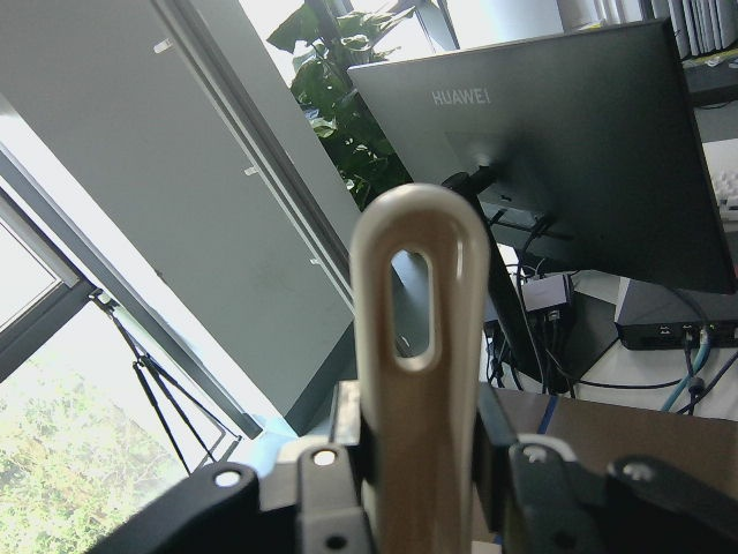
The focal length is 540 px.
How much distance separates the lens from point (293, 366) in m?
2.02

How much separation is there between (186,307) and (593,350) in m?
1.31

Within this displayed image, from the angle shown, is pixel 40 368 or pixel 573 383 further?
pixel 40 368

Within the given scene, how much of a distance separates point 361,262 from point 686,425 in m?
0.57

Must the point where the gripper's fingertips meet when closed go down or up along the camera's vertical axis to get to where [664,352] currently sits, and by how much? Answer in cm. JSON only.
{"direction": "down", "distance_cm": 6.5}

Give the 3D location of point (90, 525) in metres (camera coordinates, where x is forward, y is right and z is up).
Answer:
(1.910, -1.024, -0.888)

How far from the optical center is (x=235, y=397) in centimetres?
207.9

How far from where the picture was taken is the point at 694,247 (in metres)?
0.56

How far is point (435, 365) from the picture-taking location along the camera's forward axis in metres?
0.14

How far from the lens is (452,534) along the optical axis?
0.495 feet

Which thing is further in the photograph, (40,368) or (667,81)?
(40,368)

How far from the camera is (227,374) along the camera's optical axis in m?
1.95

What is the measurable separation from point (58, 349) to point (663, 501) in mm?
2099

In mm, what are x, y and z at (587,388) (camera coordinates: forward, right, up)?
(738, 286, -154)

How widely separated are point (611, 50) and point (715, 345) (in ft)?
1.38

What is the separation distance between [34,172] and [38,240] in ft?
0.88

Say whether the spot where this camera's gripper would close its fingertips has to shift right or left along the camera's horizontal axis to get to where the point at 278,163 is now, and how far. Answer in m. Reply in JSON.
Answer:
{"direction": "left", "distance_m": 0.131}

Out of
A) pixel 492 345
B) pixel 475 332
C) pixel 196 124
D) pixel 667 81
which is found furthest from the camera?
pixel 196 124

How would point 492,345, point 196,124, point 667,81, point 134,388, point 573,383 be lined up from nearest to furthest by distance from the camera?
point 667,81 < point 573,383 < point 492,345 < point 196,124 < point 134,388

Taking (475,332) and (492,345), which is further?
(492,345)

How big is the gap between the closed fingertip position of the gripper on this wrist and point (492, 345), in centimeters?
73.6

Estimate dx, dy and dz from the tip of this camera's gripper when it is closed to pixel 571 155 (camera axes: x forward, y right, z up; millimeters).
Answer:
(427, 198, 170)

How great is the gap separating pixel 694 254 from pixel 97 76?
1554 mm

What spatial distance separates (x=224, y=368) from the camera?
1929 mm

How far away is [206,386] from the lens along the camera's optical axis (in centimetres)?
202.3

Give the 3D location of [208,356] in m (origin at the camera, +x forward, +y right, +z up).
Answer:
(1.936, -0.611, -0.288)

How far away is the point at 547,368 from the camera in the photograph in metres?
0.78
